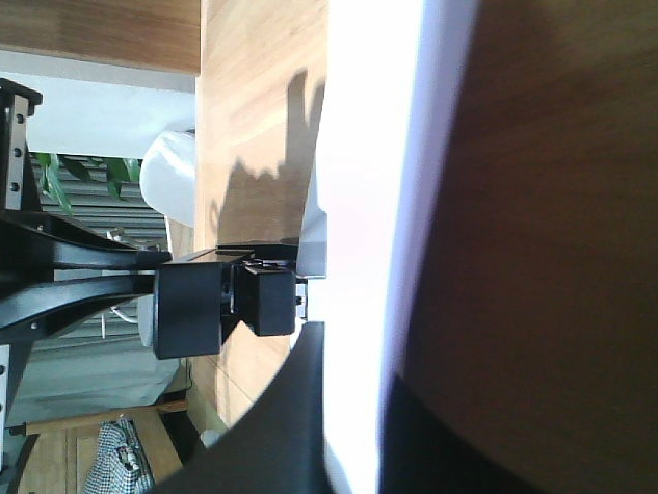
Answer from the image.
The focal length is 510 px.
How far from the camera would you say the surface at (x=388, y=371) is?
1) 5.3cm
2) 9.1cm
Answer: 2
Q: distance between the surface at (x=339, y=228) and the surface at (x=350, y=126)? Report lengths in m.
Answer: 0.019m
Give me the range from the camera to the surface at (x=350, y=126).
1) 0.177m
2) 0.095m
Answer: 2
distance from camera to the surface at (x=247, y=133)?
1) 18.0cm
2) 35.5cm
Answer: 2
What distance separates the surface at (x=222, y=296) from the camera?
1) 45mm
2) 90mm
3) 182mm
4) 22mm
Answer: 3
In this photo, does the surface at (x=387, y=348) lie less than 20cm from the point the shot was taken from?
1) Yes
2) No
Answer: 1
